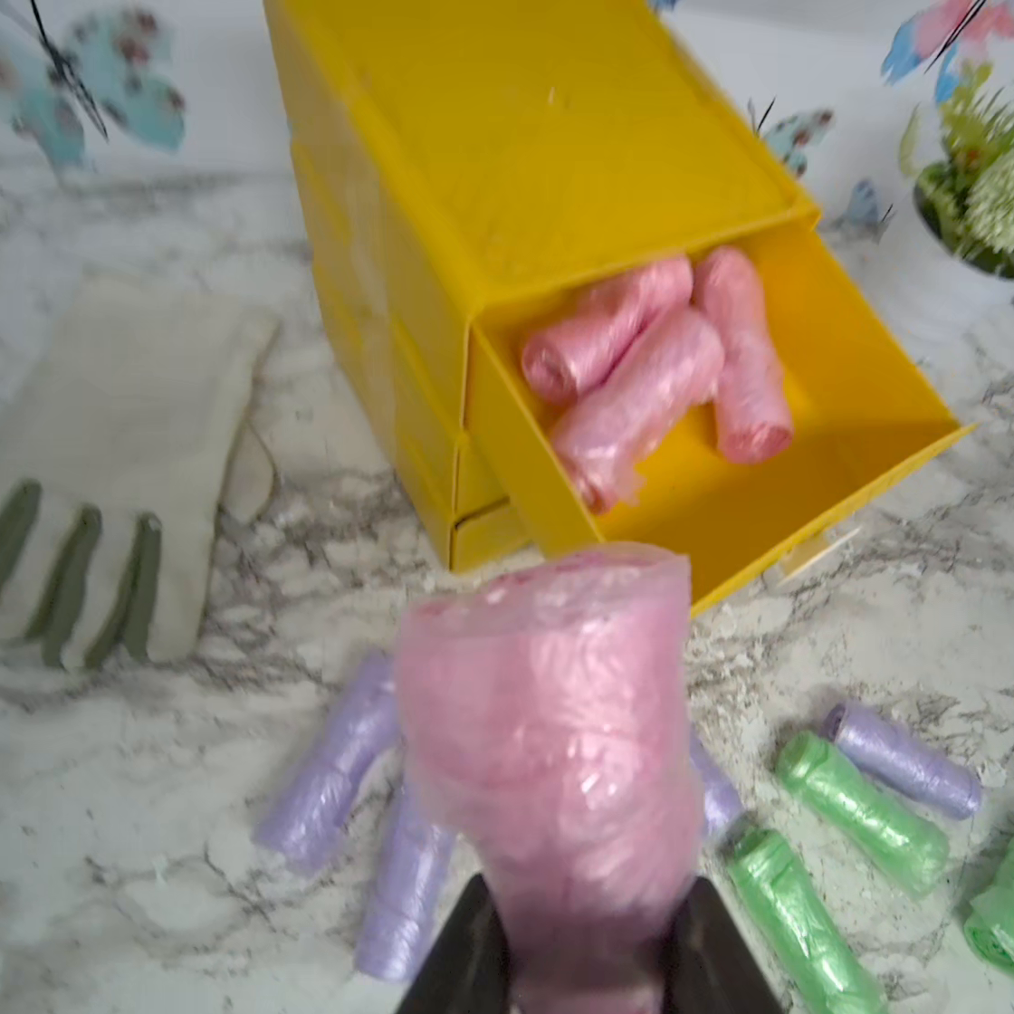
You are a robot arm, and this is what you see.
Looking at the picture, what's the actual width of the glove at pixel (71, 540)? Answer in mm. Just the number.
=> 138
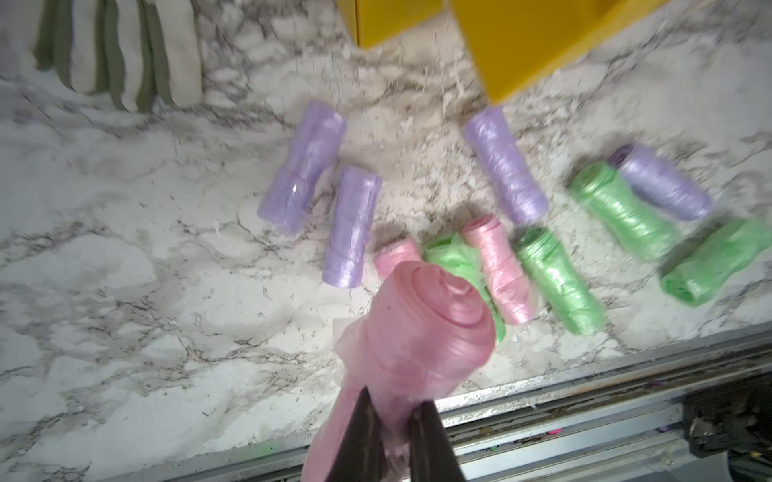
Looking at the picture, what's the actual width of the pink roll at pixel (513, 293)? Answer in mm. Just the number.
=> 35
